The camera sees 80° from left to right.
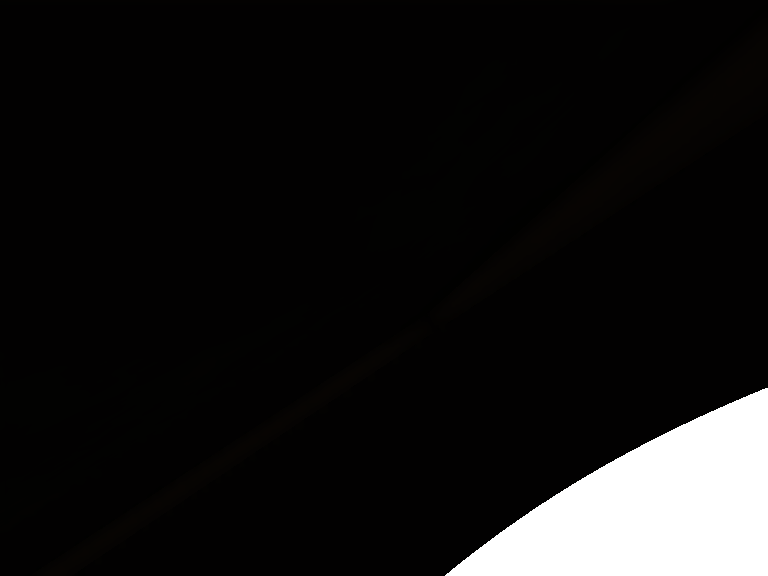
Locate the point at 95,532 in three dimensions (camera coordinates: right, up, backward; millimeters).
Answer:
(-1287, -1091, -2037)

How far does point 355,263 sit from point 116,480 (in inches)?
27.38

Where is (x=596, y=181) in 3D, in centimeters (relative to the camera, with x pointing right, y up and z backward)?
(41.7, 20.9, -89.5)

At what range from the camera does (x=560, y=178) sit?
30.25 inches

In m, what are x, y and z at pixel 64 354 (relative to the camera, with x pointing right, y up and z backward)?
(-0.160, -0.033, -0.229)

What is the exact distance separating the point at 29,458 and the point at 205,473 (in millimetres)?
2008

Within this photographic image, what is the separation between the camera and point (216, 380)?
0.54 metres

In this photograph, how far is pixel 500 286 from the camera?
1506 millimetres

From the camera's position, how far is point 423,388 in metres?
0.08

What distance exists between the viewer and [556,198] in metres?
1.02

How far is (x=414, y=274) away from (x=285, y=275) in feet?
1.41

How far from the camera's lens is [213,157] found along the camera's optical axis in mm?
160

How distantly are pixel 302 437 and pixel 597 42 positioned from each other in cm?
29.5

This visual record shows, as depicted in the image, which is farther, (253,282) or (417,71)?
(253,282)

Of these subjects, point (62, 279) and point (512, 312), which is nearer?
point (512, 312)

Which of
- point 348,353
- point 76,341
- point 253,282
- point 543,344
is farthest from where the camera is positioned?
point 348,353

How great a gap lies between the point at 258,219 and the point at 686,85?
0.70 metres

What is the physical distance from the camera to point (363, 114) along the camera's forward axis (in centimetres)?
19.5

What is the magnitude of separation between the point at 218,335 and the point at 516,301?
27.7cm

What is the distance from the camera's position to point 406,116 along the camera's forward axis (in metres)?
0.22

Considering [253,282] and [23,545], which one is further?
[23,545]

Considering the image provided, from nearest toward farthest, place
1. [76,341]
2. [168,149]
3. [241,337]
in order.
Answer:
[168,149], [76,341], [241,337]

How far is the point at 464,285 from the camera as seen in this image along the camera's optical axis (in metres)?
1.77
